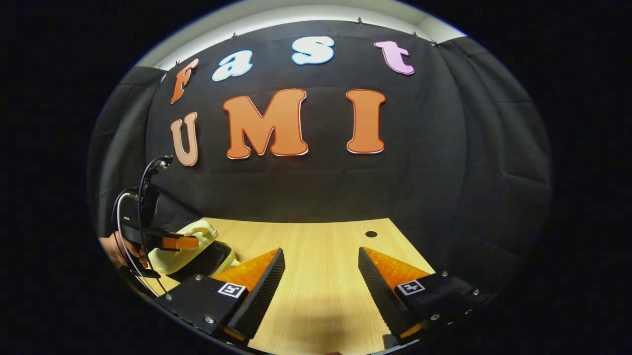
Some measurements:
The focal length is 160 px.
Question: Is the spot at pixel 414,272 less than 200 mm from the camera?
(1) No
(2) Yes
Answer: 2

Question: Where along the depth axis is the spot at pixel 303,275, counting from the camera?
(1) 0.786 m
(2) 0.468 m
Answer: 2

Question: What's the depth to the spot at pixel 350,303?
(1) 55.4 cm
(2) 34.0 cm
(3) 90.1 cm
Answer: 2

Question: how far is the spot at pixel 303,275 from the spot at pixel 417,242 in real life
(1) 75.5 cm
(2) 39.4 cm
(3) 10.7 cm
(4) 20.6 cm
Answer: 1

